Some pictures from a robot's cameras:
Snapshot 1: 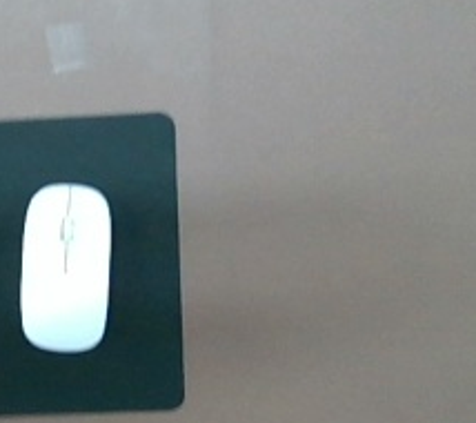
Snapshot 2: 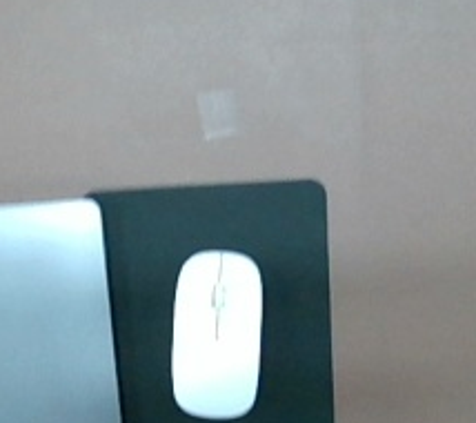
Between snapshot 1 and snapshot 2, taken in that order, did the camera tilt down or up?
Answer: Up
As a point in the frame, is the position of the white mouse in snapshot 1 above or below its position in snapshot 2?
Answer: Above
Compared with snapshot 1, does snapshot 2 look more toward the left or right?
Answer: Left
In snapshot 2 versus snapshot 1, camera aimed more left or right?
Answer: Left
